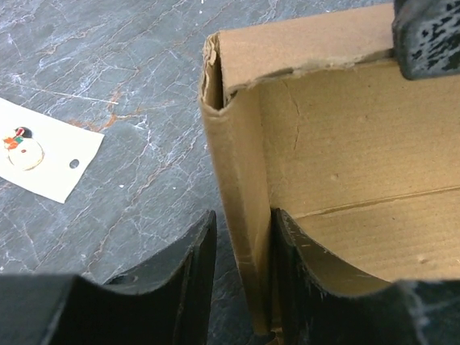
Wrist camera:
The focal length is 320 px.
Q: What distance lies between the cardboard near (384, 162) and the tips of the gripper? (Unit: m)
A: 0.067
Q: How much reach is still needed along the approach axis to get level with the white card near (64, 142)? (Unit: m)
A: 0.054
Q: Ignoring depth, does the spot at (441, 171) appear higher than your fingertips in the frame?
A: yes
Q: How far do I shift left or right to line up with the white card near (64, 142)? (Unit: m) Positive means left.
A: 0.105
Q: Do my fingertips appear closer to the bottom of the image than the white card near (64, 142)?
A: yes
